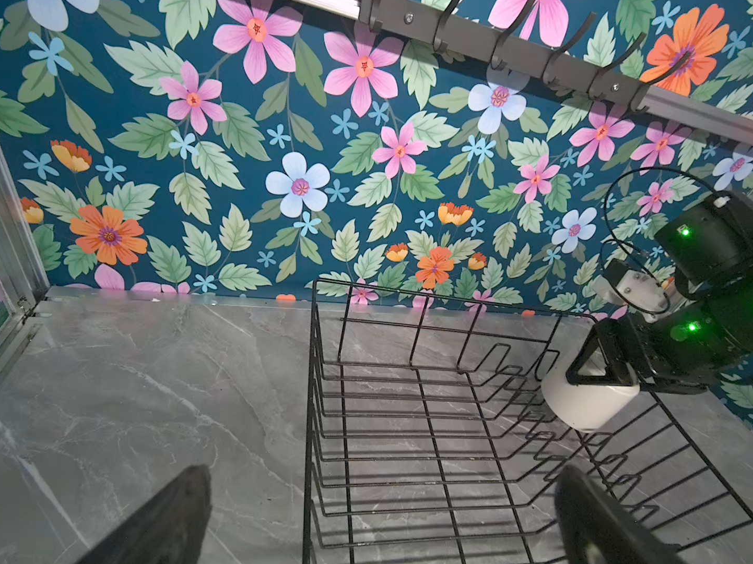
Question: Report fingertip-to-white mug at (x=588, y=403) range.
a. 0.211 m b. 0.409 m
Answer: b.

